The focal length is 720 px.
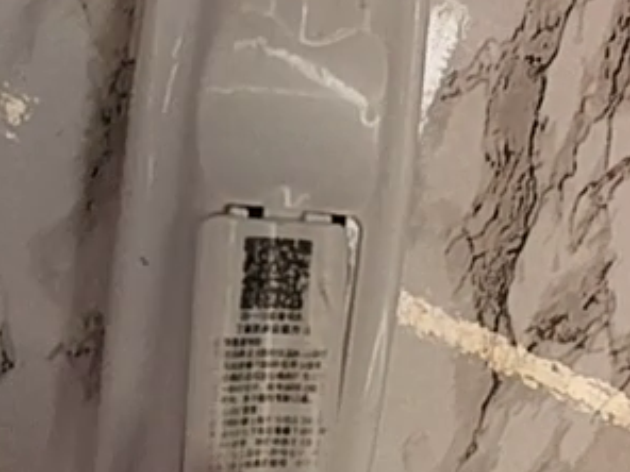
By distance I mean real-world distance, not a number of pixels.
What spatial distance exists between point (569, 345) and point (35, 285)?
0.376ft

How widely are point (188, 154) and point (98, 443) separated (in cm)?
5.1

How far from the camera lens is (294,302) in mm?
108

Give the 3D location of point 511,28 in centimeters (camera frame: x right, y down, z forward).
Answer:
(4.2, -4.3, 14.3)

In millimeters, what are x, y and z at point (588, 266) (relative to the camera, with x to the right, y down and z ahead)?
(62, 8, 156)

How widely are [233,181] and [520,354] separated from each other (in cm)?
8.2

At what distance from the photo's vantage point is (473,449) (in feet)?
0.50

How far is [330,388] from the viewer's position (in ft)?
0.36

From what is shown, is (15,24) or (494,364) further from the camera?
(494,364)

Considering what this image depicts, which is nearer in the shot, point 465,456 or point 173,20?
point 173,20

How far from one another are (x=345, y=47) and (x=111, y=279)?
5.6 centimetres

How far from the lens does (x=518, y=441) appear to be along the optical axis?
15.6cm

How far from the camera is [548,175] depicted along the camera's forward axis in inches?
5.90

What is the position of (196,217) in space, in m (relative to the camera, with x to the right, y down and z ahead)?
(-0.017, -0.003, 0.105)

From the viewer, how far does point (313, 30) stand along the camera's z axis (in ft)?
0.35

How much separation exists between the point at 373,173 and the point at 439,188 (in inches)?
1.25

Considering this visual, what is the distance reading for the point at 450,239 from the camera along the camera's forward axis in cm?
14.3

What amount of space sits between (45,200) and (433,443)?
92 mm

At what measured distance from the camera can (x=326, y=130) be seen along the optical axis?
10.9cm

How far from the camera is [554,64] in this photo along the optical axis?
0.15 m

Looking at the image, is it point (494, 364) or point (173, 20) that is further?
point (494, 364)
